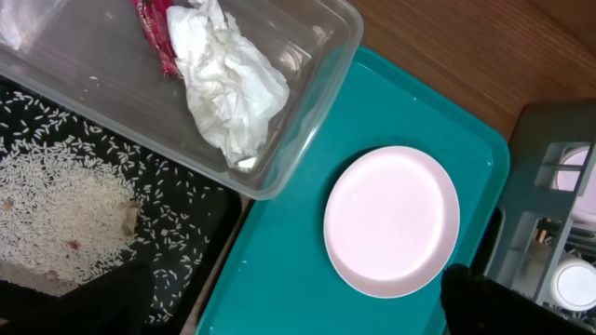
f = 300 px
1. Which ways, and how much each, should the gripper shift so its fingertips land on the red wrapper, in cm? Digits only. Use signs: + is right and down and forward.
[-13.3, -7.4, 23.2]
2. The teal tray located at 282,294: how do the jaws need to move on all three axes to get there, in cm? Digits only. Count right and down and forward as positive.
[-2.0, 22.1, 18.6]
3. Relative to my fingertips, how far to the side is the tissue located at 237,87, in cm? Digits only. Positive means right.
-6.2
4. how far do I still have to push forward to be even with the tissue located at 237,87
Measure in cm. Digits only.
23.4
